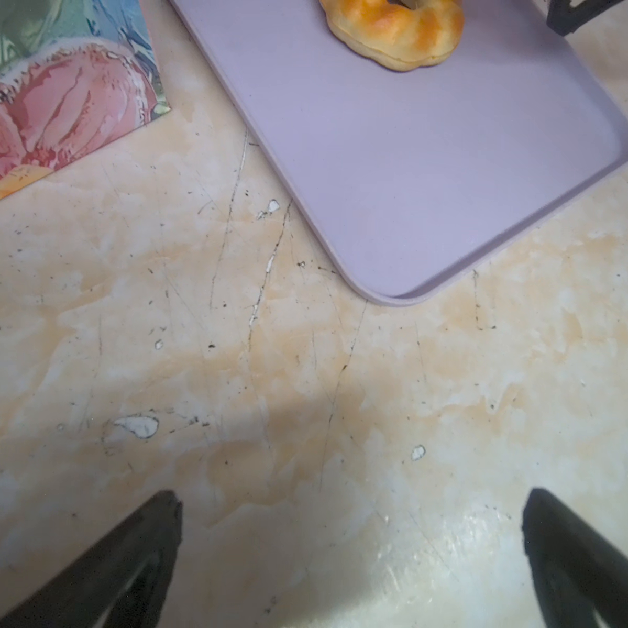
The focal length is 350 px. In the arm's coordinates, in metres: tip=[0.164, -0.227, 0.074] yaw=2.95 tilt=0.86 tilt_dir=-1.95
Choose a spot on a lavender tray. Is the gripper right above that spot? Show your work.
Lavender tray: pixel (412, 163)
Spot straight below the gripper: (313, 492)
Offset right in the image ≈ 0.056 m
Offset up in the image ≈ 0.176 m
Image right, in the arm's axes = (cos(yaw), sin(yaw)) = (cos(2.95), sin(2.95)) = (-0.982, 0.190)
Image up, in the arm's axes = (-sin(yaw), cos(yaw)) = (-0.190, -0.982)
Move = offset right × image right + offset up × image up = 0.056 × (-0.982, 0.190) + 0.176 × (-0.190, -0.982) = (-0.088, -0.162) m
New position = tip + move = (0.164, -0.227) + (-0.088, -0.162) = (0.076, -0.389) m
Length of the move = √((-0.088)² + (-0.162)²) = 0.184 m
Lined up (within 0.02 m)? 0.184 ≥ 0.02, so no
